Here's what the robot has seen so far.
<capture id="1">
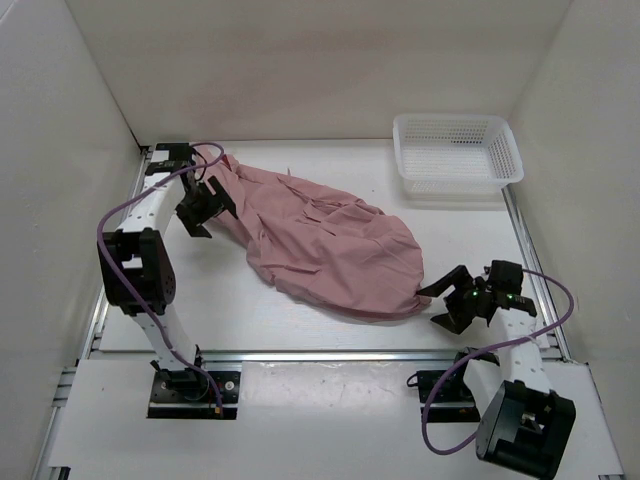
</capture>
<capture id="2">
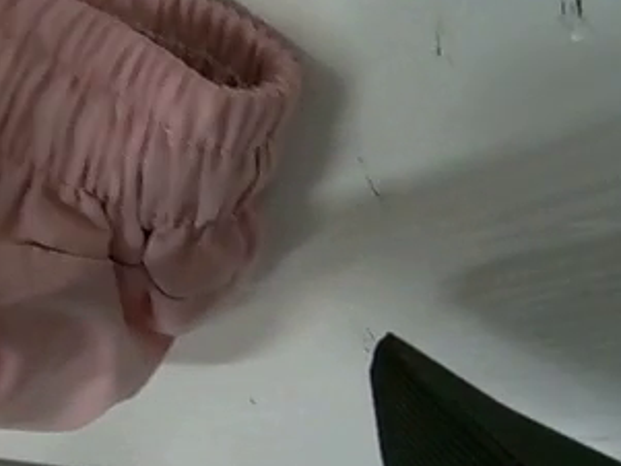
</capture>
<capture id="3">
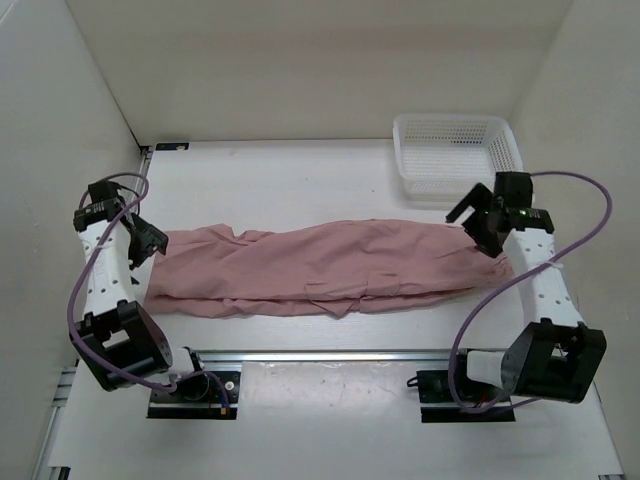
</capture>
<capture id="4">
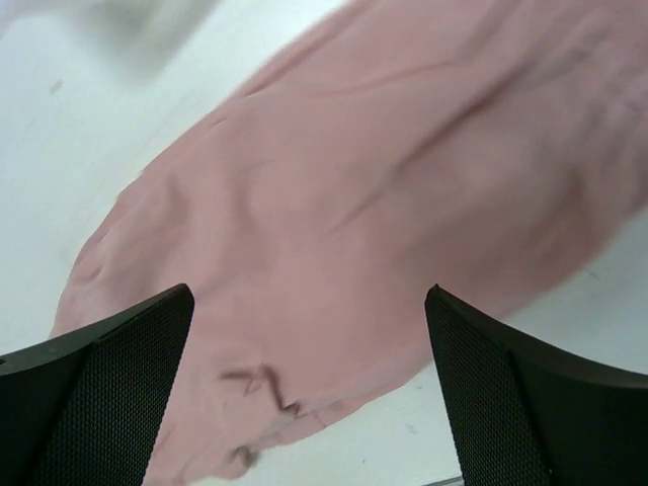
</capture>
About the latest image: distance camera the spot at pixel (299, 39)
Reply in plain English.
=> The depth is 25.5 centimetres.
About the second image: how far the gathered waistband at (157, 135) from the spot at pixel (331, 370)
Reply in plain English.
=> About 9.0 centimetres apart.
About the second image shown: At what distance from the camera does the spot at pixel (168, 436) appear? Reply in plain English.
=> The depth is 30.7 centimetres.
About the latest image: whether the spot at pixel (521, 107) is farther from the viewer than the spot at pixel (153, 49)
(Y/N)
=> N.
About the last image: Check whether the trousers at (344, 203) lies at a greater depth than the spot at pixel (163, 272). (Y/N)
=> N.
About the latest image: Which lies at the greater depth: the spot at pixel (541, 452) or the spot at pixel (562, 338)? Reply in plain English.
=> Looks like the spot at pixel (562, 338).
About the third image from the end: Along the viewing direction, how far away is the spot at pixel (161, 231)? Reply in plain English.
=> Around 15.0 centimetres.
